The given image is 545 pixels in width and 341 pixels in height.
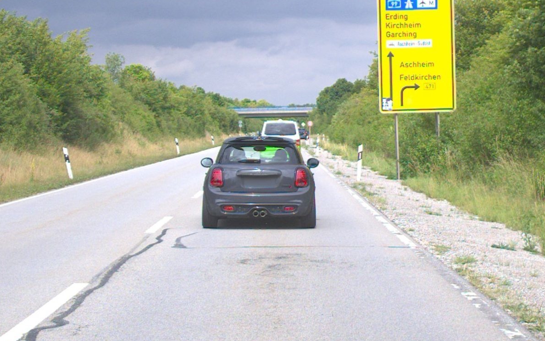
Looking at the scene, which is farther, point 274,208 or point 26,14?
point 26,14

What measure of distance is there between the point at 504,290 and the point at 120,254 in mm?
5730

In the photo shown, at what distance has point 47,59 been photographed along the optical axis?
247ft

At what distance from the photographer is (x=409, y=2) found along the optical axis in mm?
49336

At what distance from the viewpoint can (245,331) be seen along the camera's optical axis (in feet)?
38.8

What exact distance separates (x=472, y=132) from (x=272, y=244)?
24606mm

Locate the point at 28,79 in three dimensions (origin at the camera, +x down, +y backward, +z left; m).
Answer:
(-3.60, -62.35, 9.65)

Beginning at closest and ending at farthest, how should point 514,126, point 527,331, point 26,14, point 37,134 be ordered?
point 527,331
point 514,126
point 37,134
point 26,14

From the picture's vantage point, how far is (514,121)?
41.9m

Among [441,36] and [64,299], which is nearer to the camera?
[64,299]

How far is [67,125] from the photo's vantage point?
73254mm

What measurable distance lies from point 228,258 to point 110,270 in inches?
75.4

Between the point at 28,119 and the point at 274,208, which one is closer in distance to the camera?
the point at 274,208

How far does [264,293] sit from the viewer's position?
14.6 m

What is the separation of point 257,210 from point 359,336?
11.2 metres

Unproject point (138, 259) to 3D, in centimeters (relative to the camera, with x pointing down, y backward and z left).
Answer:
(104, -1847, 157)

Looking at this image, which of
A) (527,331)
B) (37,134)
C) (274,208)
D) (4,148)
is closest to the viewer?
(527,331)

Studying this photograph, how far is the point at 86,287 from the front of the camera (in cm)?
1495

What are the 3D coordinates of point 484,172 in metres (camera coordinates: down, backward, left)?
(0.05, -44.84, -6.06)

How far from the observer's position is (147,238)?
21.6m

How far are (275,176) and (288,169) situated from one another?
250 mm

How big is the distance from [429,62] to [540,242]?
27.1 m

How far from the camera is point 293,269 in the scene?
17000 millimetres
